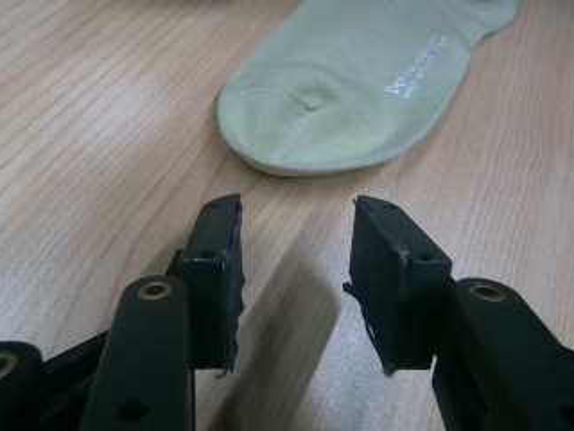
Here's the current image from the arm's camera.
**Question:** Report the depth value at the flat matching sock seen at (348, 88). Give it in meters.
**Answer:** About 0.15 m from the camera.

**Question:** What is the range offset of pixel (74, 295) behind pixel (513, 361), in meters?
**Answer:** 0.04 m.

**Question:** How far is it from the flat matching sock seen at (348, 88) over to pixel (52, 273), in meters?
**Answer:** 0.11 m or so.

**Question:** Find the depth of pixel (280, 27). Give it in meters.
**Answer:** Looks like 0.16 m.

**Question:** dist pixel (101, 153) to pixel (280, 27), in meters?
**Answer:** Best guess: 0.09 m.

